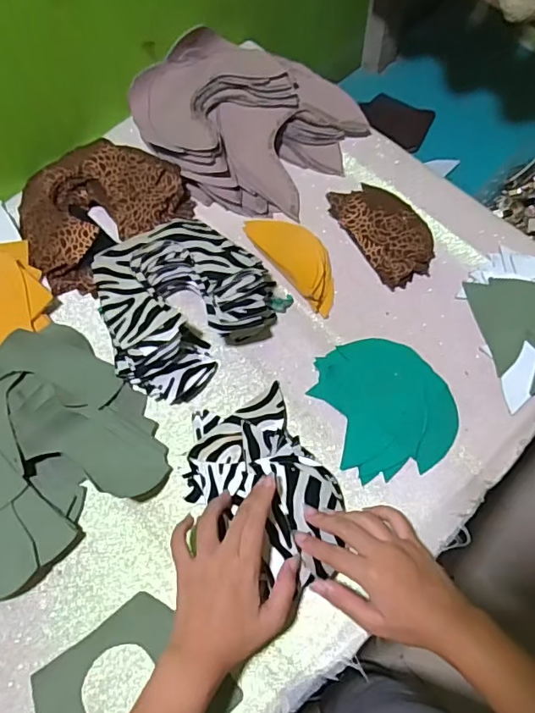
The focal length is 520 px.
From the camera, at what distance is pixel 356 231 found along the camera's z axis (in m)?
0.59

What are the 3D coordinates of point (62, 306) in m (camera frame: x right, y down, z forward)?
(-0.229, -0.056, 0.581)

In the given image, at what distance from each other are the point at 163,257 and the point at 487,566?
0.99 meters

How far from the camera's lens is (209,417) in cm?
51.9

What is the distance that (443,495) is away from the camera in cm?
49.2

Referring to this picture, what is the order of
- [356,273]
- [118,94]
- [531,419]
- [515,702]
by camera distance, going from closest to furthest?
[515,702] < [531,419] < [356,273] < [118,94]

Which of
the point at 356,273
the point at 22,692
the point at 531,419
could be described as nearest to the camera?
the point at 22,692

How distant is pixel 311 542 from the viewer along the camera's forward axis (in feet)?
1.45

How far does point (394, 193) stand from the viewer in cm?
61.0

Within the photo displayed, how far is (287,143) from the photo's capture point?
25.65 inches

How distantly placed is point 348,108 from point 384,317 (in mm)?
263

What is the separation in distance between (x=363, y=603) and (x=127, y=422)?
0.890 feet

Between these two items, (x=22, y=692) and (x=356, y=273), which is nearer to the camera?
(x=22, y=692)

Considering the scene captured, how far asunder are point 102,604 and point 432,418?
351 millimetres

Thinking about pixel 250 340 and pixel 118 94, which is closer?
pixel 250 340

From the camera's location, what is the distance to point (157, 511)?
495mm

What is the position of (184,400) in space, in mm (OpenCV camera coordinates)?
(-85, 44, 531)

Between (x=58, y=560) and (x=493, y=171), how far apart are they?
2.468 feet

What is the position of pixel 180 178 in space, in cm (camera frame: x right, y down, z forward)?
(-10.2, -21.0, 61.4)

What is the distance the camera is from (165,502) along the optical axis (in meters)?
0.50

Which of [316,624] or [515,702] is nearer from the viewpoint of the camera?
[515,702]

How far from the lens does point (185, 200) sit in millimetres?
622

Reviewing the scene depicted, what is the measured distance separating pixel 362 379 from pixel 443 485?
0.410 feet
